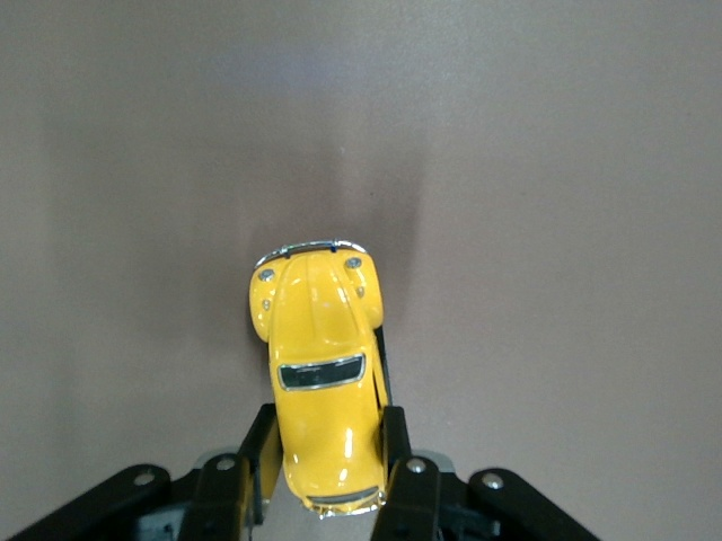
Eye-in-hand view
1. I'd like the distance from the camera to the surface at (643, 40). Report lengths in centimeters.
16.3 cm
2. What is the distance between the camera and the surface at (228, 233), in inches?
6.4 in
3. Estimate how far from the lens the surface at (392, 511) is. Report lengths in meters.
0.092 m
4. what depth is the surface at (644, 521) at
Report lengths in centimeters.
20.5 cm
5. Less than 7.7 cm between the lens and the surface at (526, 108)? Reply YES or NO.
NO
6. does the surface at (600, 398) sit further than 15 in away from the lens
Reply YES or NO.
NO
